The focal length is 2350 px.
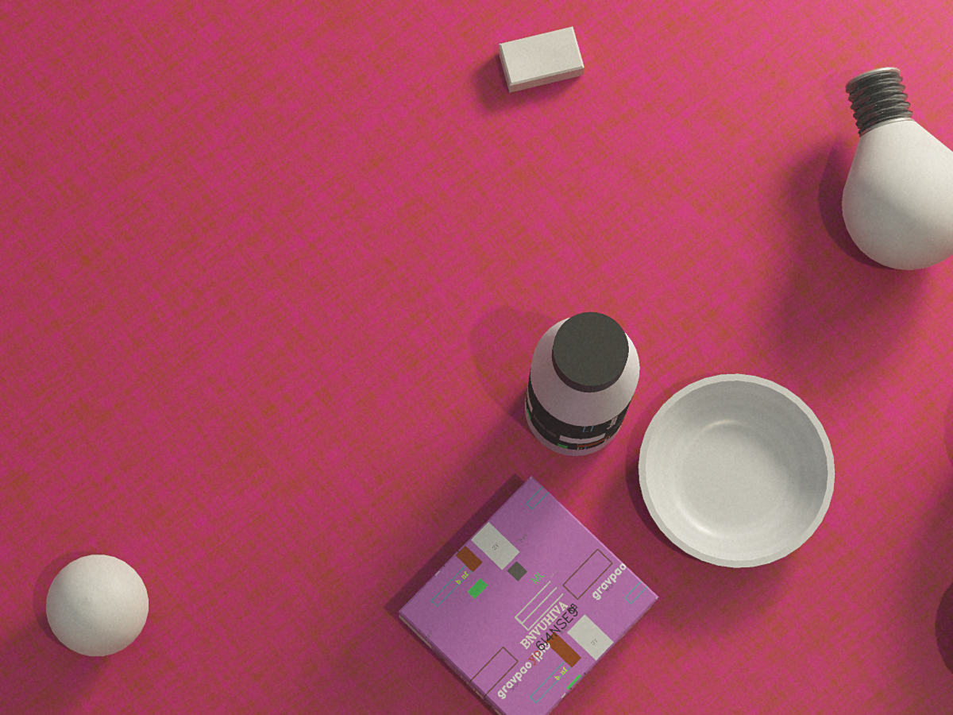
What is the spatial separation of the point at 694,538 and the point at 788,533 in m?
0.041

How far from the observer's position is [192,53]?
3.522ft

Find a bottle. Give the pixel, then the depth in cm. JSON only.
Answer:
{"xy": [580, 384], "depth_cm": 92.5}

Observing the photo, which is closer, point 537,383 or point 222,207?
point 537,383

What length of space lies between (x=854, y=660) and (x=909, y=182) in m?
0.207

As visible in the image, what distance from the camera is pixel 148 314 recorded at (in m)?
1.046

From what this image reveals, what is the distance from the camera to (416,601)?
995 millimetres

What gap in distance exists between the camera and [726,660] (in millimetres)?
1016

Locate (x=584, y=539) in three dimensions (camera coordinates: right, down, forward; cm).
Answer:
(4.6, 7.7, 100.2)

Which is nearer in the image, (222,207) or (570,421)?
(570,421)

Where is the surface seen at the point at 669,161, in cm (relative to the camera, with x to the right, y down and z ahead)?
(8.8, -8.9, 106.6)

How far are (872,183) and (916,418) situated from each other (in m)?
0.108

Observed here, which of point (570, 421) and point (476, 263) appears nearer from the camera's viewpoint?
point (570, 421)

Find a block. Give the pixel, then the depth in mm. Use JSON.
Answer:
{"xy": [541, 59], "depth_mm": 1063}

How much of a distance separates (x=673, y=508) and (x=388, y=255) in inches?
6.70

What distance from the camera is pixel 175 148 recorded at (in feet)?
3.489

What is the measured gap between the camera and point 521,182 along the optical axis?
3.485 ft

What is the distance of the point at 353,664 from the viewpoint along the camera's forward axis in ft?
3.324

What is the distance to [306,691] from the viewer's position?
1.010m
